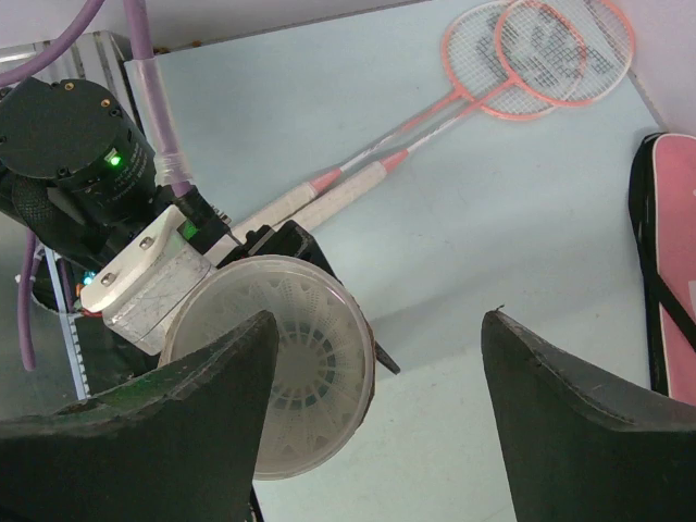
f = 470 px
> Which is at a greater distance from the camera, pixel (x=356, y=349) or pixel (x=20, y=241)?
pixel (x=20, y=241)
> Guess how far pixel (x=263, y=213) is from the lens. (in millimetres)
roughly 554 millimeters
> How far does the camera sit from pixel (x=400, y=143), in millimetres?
roughly 621 millimeters
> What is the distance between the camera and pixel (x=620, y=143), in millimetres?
roughly 661 millimeters
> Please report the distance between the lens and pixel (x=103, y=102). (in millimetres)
roughly 229 millimeters
